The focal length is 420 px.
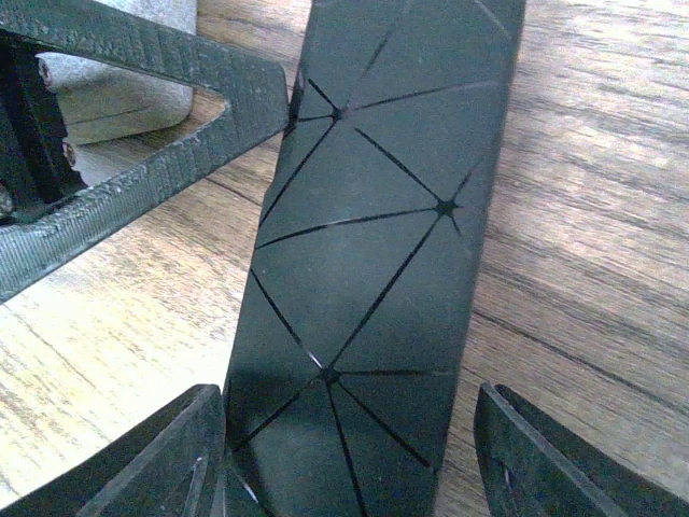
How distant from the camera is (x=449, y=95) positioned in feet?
0.29

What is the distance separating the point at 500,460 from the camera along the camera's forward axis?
0.09 metres

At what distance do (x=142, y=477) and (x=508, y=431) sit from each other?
0.06m

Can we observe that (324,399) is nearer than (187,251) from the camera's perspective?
Yes

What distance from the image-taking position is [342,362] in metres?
0.09

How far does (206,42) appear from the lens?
0.295 feet

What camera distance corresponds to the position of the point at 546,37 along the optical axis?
0.12 metres

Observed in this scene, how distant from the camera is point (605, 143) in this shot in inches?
4.20

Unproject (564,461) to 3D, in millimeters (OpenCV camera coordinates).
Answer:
(34, 31, 63)

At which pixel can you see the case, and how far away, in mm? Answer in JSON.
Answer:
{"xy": [371, 237], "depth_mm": 88}

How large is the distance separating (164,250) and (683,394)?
0.507 ft

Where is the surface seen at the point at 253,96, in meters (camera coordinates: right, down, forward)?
(-0.021, -0.038, 0.097)

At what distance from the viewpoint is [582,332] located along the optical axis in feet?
0.34

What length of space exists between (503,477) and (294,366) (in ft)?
0.16

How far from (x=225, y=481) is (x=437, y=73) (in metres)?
0.10

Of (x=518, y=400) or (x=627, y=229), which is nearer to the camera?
(x=518, y=400)

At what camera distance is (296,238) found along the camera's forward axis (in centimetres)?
9.5

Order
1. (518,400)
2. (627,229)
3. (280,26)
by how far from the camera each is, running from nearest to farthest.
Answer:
(518,400) → (627,229) → (280,26)
